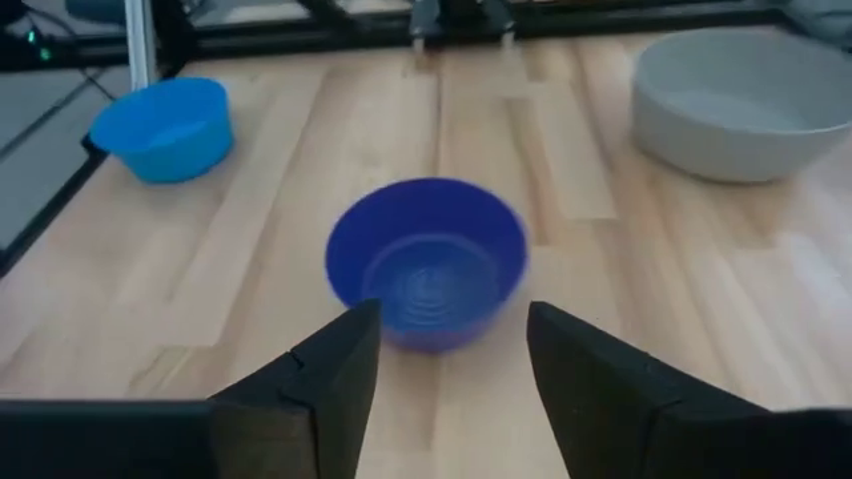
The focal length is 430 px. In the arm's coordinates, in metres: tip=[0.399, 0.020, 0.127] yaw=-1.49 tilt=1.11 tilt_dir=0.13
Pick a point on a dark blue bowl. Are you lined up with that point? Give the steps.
Dark blue bowl: at (426, 260)
Spot straight below the gripper: (468, 478)
Offset right in the image ≈ -0.020 m
Offset up in the image ≈ 0.139 m
Image right, in the arm's axes = (cos(yaw), sin(yaw)) = (cos(-1.49), sin(-1.49)) = (0.081, -0.997)
Image up, in the arm's axes = (-sin(yaw), cos(yaw)) = (0.997, 0.081)
Move = offset right * image right + offset up * image up = -0.020 * (0.081, -0.997) + 0.139 * (0.997, 0.081) = (0.137, 0.031) m
New position = tip + move = (0.399, 0.020) + (0.137, 0.031) = (0.536, 0.051) m
Length of the move = sqrt(0.137^2 + 0.031^2) = 0.140 m
Lined up (within 0.02 m)? 0.140 >= 0.02, so no
